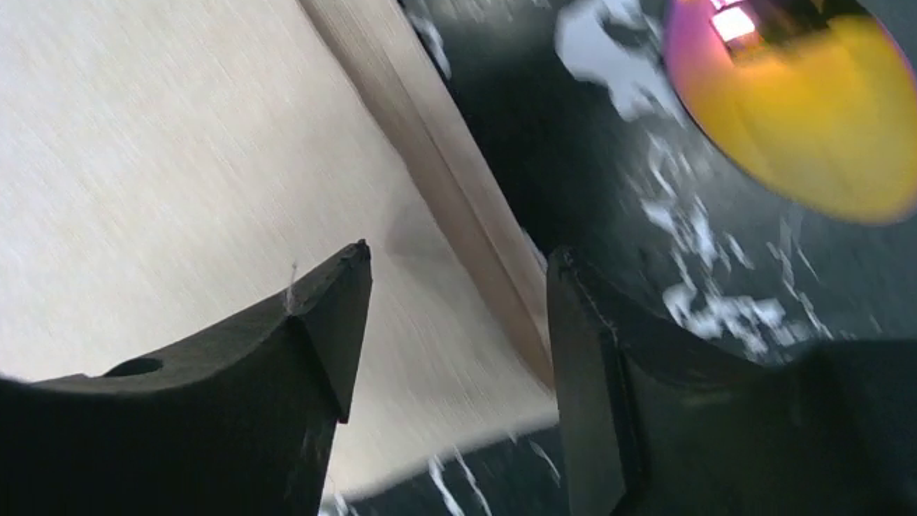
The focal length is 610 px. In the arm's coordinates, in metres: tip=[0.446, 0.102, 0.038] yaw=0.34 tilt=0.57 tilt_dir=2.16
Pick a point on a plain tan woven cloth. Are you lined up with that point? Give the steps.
Plain tan woven cloth: pixel (146, 158)
Spot straight below the gripper: (469, 224)
Offset right in the image: about -0.095 m
Offset up in the image: about 0.018 m
Image right, in the arm's axes = (cos(yaw), sin(yaw)) = (cos(0.34), sin(0.34)) = (0.943, 0.333)
Image up, in the arm's axes = (-sin(yaw), cos(yaw)) = (-0.333, 0.943)
Move = offset right * image right + offset up * image up = -0.095 * (0.943, 0.333) + 0.018 * (-0.333, 0.943) = (-0.096, -0.015) m
New position = tip + move = (0.446, 0.102) + (-0.096, -0.015) = (0.350, 0.087) m
Distance to move = sqrt((-0.096)^2 + (-0.015)^2) = 0.097 m
Lined up (within 0.02 m)? 0.097 >= 0.02, so no
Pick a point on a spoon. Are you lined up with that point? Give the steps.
Spoon: pixel (787, 67)
Spot straight below the gripper: (469, 224)
Offset right in the image: about 0.072 m
Offset up in the image: about 0.048 m
Image right, in the arm's axes = (cos(yaw), sin(yaw)) = (cos(0.34), sin(0.34)) = (0.943, 0.333)
Image up, in the arm's axes = (-sin(yaw), cos(yaw)) = (-0.333, 0.943)
Move = offset right * image right + offset up * image up = 0.072 * (0.943, 0.333) + 0.048 * (-0.333, 0.943) = (0.052, 0.069) m
New position = tip + move = (0.446, 0.102) + (0.052, 0.069) = (0.498, 0.171) m
Distance to move = sqrt(0.052^2 + 0.069^2) = 0.086 m
Lined up (within 0.02 m)? 0.086 >= 0.02, so no
